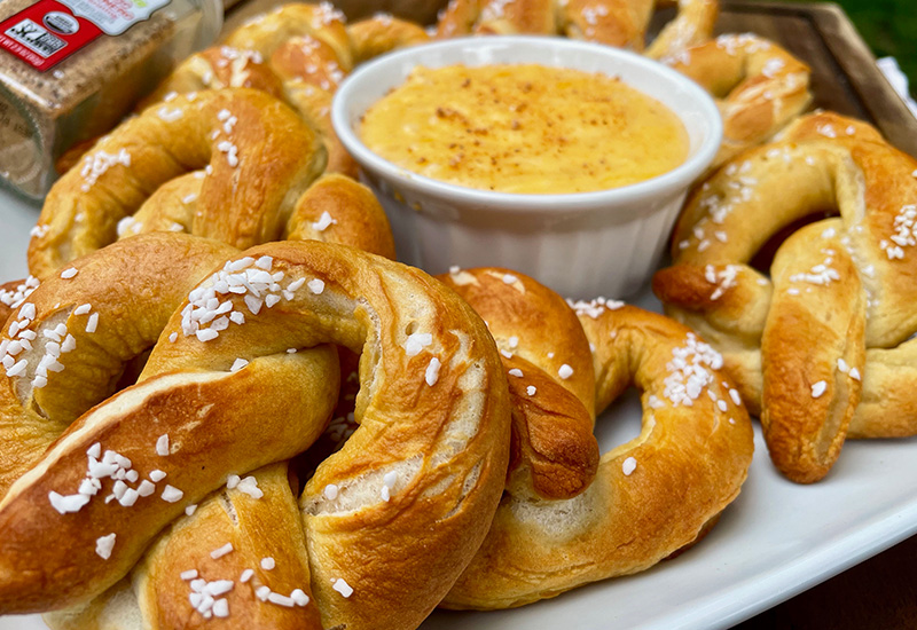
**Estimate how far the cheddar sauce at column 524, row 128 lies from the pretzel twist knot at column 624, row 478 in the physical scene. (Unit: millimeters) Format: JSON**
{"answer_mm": 102}

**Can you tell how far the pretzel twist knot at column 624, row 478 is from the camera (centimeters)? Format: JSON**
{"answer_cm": 24.6}

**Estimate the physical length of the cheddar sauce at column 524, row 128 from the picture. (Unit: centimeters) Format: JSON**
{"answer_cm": 8.2}

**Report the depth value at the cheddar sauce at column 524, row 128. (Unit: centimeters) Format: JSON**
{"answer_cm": 30.7}

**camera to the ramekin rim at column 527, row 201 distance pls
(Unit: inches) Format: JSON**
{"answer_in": 11.0}

